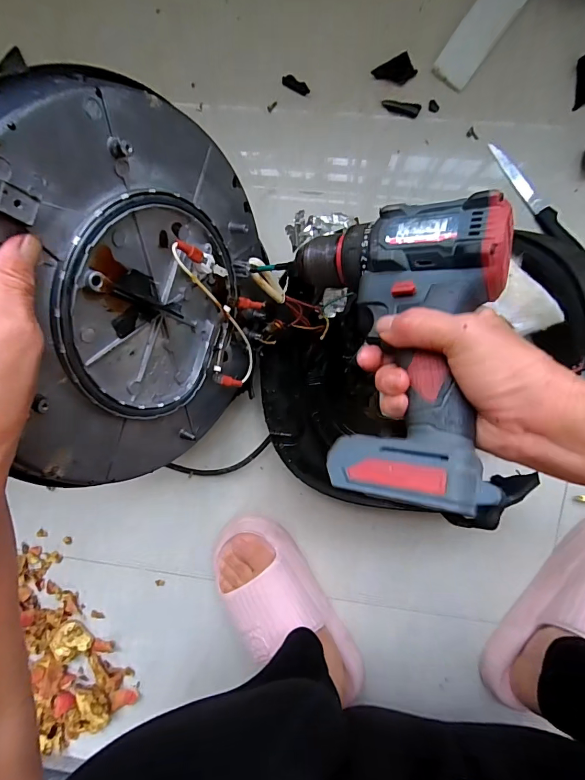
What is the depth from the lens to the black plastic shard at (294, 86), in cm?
44.7
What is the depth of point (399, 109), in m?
0.439
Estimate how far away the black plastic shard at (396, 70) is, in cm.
43.0
